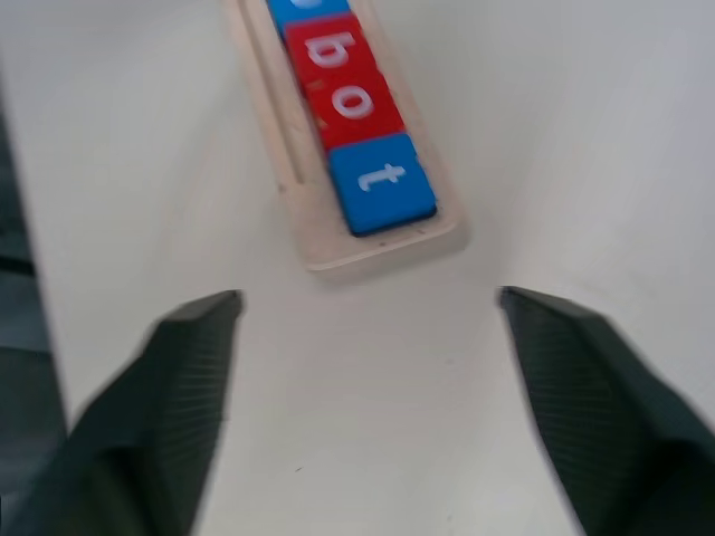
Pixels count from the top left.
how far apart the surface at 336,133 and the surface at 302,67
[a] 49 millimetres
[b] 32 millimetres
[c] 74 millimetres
[b]
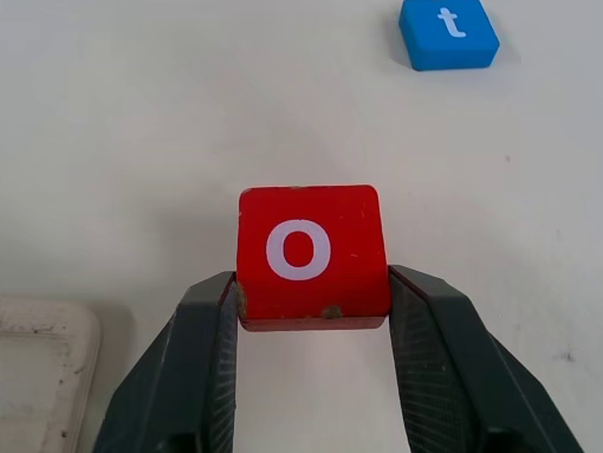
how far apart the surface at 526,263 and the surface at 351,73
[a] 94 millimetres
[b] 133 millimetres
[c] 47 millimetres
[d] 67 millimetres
[a]
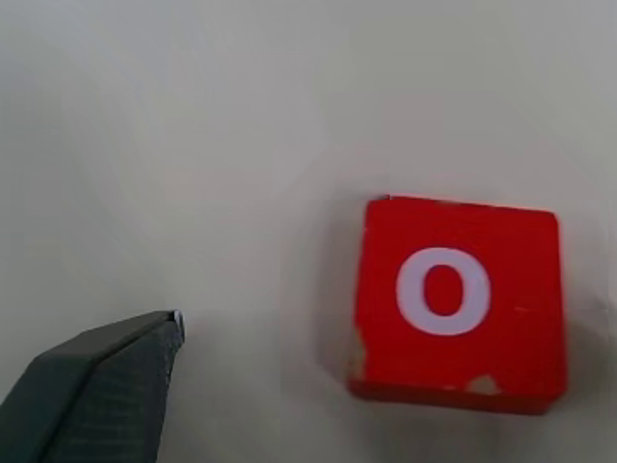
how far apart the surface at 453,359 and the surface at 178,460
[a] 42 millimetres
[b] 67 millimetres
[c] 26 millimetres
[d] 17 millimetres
[a]
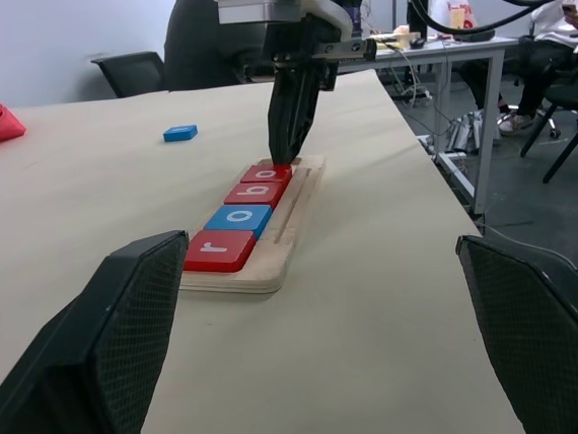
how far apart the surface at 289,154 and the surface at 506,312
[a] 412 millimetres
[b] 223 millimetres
[b]
